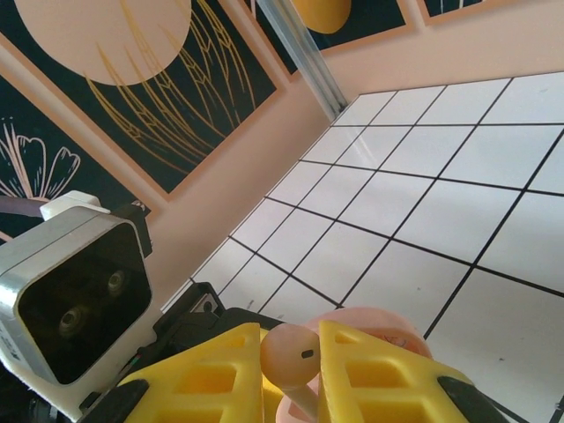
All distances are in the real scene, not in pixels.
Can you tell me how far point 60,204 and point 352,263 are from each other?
1.101 ft

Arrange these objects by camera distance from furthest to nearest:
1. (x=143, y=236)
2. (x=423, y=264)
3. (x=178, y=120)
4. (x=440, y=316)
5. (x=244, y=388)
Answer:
(x=178, y=120), (x=423, y=264), (x=440, y=316), (x=143, y=236), (x=244, y=388)

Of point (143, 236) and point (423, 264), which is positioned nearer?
point (143, 236)

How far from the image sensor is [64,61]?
525 mm

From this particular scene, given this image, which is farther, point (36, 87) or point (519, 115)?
point (36, 87)

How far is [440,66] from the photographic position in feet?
1.788

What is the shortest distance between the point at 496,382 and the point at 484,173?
23.3 cm

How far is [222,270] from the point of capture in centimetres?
57.3

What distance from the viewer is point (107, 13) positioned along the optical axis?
1.780 ft

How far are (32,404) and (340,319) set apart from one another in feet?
0.483

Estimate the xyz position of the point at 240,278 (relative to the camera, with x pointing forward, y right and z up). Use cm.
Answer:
(52.6, -6.3, -9.6)

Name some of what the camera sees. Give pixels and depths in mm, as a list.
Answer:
- pale pink earbud (287,351): 83 mm

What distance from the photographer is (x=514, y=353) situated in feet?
0.851

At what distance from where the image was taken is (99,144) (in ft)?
1.874

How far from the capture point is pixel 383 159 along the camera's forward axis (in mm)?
524

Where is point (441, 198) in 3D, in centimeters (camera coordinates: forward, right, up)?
(40.4, 18.7, 1.9)

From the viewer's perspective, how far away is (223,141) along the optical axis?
679mm

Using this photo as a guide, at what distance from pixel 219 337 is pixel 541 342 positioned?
277 mm
